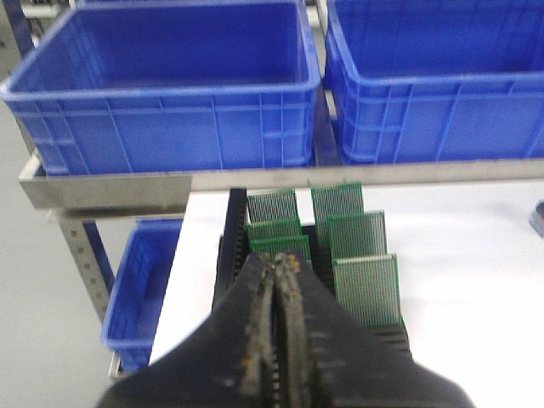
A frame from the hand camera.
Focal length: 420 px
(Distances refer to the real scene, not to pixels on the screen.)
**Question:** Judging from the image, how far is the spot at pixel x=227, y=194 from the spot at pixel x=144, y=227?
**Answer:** 20.3 in

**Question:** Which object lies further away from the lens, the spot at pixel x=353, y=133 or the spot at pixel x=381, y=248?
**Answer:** the spot at pixel x=353, y=133

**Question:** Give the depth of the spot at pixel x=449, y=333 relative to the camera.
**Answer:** 17.1 in

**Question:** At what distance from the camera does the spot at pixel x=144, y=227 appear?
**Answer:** 42.6 in

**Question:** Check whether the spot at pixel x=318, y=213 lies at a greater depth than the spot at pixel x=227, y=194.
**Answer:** no

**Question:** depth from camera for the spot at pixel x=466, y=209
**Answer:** 23.5 in

